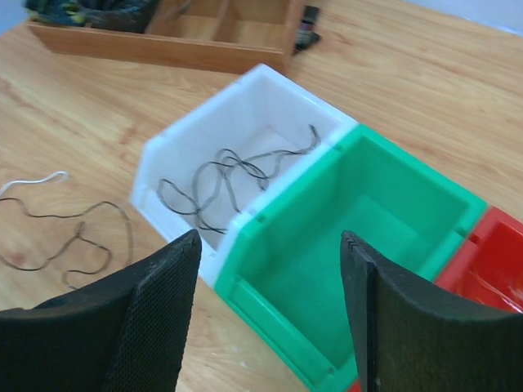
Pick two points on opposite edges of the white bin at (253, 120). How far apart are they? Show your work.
Real span ≈ 18.4 cm
Opposite edges: (161, 234), (295, 84)
Apparent span = sqrt((295 - 161)^2 + (234 - 84)^2) = 201 px
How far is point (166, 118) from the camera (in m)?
0.423
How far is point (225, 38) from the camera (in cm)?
46.5
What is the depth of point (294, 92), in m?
0.328
